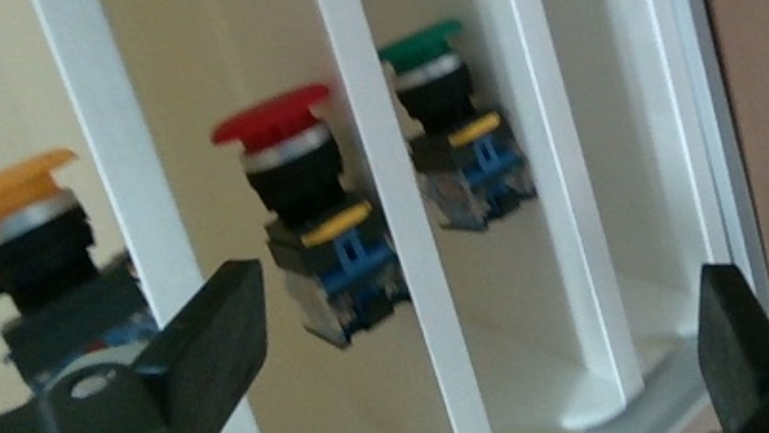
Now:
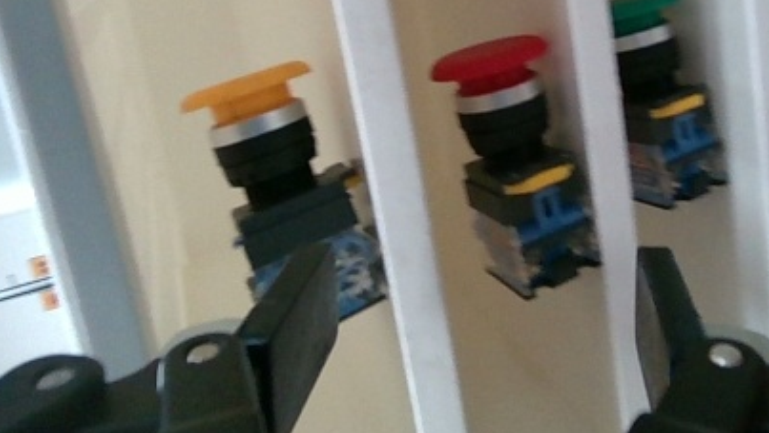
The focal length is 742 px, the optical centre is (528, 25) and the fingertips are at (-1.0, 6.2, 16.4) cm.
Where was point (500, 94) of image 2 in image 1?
[285, 147]
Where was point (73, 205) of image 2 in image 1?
out of view
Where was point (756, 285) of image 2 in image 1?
[580, 287]
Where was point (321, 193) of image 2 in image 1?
[100, 283]
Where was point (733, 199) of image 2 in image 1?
[544, 209]
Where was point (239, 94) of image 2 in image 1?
out of view
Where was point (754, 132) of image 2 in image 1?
[547, 142]
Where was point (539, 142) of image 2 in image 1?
[336, 187]
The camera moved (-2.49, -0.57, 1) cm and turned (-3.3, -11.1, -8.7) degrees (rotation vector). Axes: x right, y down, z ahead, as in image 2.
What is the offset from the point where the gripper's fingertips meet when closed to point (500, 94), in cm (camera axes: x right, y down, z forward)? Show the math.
Same point in image 1: (285, 147)
Lens distortion: small
Corrected for the turn = (285, 147) rotated by (3.3, 11.1, 8.7) degrees = (426, 74)
Disparity in x = 426 - 500 = -74 px
Pixels from centre = 426 - 528 = -102 px
Depth = (focal length * move right - pixels from centre * move ahead) / disparity = (742 * (-2.49) - (-102) * 1) / (-74) = (-1847.58 - (-102)) / (-74) = -1745.58 / (-74) = 23.6 cm
Right of the camera = (x - centre x) * depth / focal length = (500 - 528) * 23.6 / 742 = -0.9 cm
Down from the camera = (y - centre y) * depth / focal length = (94 - 25) * 23.6 / 742 = 2.2 cm
From the fingertips = (right, down, depth) - fingertips = (-0.9, 2.2, 23.6) - (-1.0, 6.2, 16.4) = (0.1, -4.0, 7.2) cm
Between the fingers? no
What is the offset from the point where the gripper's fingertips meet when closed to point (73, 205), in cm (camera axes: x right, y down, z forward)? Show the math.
Same point in image 1: out of view, so can't triangulate
Depth: about 14.9 cm
Right of the camera: about -9.3 cm
Down from the camera: about 3.7 cm
From the fingertips = (right, down, depth) - fingertips = (-9.3, 3.7, 14.9) - (-1.0, 6.2, 16.4) = (-8.3, -2.5, -1.5) cm
Between the fingers? no
